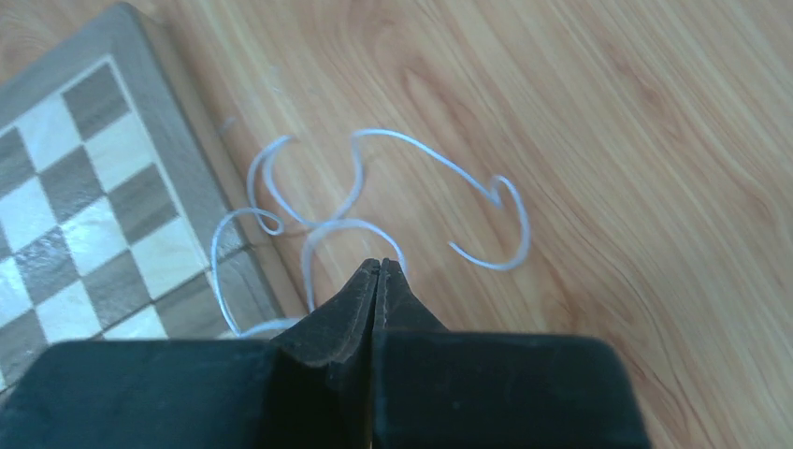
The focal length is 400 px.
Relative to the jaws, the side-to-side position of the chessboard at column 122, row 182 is 125 millimetres left.
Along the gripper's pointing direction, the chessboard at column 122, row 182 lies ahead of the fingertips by 56 millimetres.
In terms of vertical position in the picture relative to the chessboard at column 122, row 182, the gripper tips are further down.
